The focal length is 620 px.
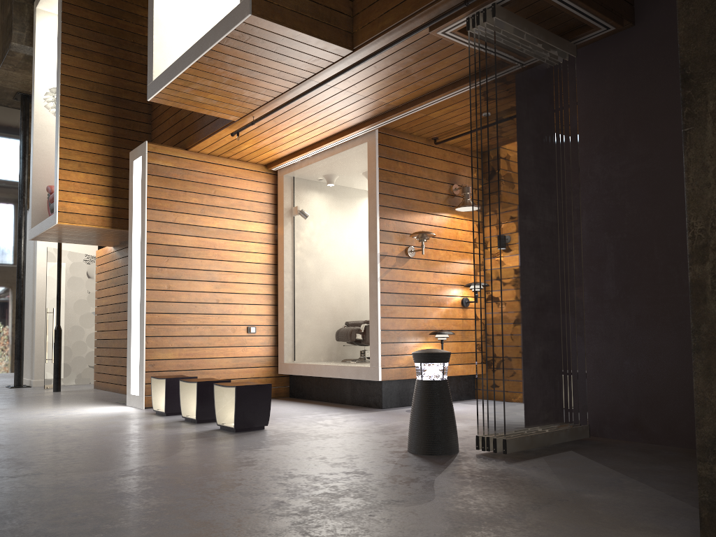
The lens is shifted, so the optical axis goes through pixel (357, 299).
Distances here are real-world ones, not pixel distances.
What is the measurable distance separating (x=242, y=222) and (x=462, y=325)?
10.0ft

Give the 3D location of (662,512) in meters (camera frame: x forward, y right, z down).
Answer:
(2.70, 1.33, 0.93)

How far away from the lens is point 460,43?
4.71m

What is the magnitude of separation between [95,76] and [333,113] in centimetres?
371

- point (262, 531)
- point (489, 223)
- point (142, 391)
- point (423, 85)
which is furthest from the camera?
point (142, 391)

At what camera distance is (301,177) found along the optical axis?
326 inches

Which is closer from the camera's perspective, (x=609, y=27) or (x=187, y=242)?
(x=609, y=27)

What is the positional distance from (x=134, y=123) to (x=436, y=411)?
20.6ft

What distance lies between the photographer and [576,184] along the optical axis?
463 centimetres

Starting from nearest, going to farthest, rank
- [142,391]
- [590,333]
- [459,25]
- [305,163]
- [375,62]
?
[459,25]
[590,333]
[375,62]
[142,391]
[305,163]

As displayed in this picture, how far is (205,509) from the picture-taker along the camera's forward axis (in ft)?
9.29

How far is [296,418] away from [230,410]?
0.79 meters

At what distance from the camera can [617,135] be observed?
4.67 meters

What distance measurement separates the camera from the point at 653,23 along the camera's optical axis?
448 centimetres

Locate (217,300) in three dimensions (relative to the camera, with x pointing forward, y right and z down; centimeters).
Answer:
(763, -173, 1)

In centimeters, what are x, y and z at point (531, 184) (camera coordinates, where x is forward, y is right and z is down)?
(428, 120, -79)

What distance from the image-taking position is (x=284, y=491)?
3.15 meters

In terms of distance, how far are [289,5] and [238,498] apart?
351cm

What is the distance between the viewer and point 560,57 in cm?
459

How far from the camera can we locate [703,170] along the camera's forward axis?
2.29 meters

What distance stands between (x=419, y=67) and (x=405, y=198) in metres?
1.85

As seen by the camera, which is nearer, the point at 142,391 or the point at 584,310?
the point at 584,310
